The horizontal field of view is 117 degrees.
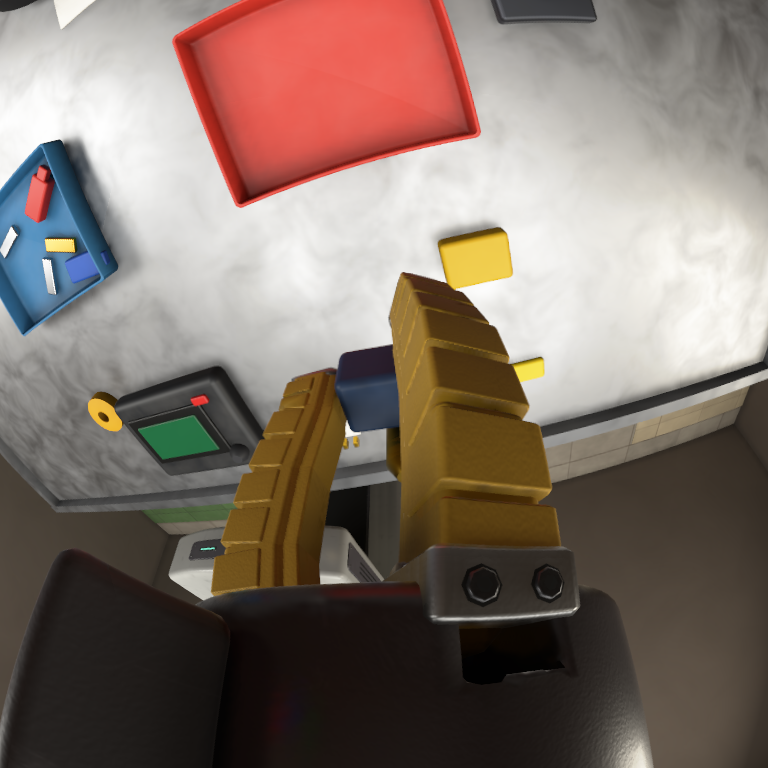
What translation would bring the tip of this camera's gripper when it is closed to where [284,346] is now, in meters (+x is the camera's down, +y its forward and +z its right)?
(-0.032, 0.205, -0.098)

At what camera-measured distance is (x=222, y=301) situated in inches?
12.42

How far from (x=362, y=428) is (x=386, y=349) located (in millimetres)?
30

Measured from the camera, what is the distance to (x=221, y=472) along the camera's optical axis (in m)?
0.467

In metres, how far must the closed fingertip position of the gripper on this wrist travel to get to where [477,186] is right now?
0.199

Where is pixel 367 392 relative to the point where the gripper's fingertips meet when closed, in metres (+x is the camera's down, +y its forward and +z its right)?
(0.006, -0.013, -0.009)

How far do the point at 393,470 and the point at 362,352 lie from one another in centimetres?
4.5

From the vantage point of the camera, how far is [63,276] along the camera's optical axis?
283mm

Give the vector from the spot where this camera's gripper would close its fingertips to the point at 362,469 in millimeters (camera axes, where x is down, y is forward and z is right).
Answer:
(106, 301, -29)

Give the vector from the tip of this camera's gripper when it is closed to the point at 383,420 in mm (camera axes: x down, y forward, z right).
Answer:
(17, -5, -4)

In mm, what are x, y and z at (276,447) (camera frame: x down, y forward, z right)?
(20, 114, -34)

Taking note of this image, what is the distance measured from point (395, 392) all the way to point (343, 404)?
1.9cm

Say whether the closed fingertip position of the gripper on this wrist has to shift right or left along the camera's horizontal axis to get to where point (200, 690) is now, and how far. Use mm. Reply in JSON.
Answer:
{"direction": "left", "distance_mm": 22}

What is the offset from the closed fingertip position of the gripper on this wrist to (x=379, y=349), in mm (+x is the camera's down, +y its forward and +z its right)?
(-9, -3, -5)

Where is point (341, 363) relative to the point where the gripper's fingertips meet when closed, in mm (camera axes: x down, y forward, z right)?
(-4, -5, -19)

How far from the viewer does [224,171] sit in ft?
0.727

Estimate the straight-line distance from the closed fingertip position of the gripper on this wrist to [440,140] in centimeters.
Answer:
17.7

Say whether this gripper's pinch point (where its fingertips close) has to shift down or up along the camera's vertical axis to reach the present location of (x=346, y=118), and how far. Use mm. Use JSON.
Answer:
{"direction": "up", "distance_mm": 186}

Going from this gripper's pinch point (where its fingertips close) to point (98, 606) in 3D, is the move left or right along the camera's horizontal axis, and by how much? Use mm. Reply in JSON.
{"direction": "left", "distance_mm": 31}

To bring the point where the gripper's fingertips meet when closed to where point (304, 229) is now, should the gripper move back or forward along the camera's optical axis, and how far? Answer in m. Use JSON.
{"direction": "forward", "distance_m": 0.137}
